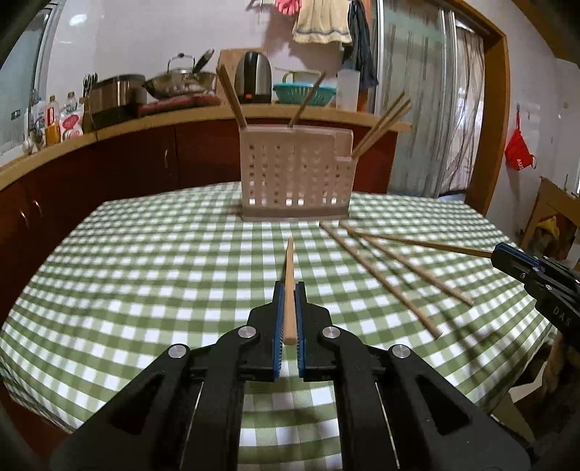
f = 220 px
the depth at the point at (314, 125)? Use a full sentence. The estimated depth of the point at (314, 125) from the camera is 612 mm.
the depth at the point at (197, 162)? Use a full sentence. The estimated depth of the point at (197, 162) from the camera is 647 mm.
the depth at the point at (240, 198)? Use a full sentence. The estimated depth of the point at (240, 198) from the camera is 431 mm.
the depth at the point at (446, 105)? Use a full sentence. The estimated depth of the point at (446, 105) from the camera is 1153 mm.
